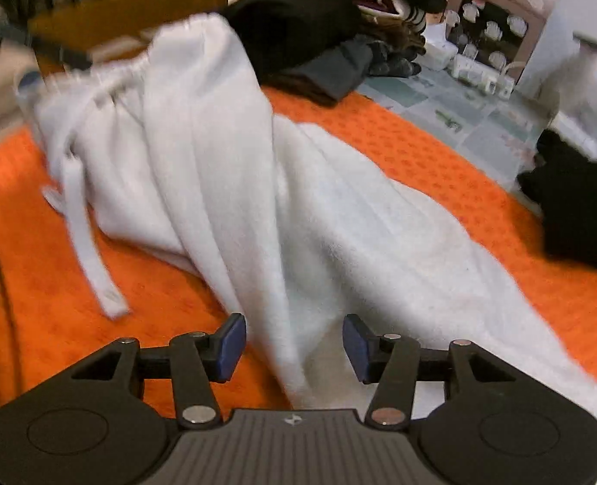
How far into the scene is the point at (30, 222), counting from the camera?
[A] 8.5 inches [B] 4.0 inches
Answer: A
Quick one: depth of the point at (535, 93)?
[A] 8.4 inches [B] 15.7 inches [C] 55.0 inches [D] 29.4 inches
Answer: D
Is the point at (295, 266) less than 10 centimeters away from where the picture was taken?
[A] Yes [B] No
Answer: B
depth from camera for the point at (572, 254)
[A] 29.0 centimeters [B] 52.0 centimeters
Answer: A
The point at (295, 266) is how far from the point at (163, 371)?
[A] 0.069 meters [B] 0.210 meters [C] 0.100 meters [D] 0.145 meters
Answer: C
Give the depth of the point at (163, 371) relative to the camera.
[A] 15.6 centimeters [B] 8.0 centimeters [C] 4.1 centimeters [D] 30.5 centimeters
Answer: B
